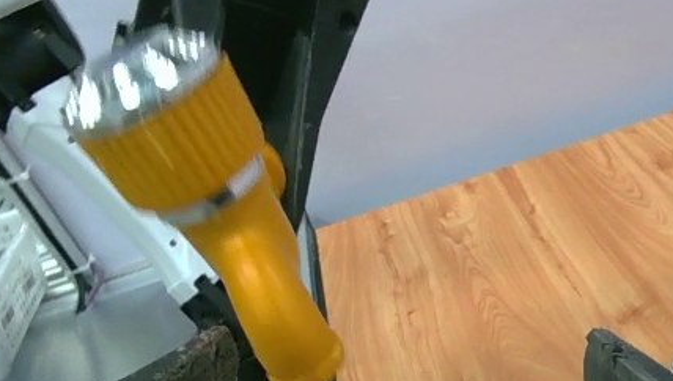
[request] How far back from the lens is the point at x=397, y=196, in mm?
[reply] It's 928 millimetres away.
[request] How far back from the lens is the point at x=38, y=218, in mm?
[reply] It's 881 millimetres away.
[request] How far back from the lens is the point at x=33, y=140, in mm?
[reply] It's 572 millimetres away.
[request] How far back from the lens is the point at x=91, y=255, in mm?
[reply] It's 934 millimetres away.
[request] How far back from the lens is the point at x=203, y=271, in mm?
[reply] It's 565 millimetres away.
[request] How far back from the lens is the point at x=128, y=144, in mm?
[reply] It's 151 millimetres away.
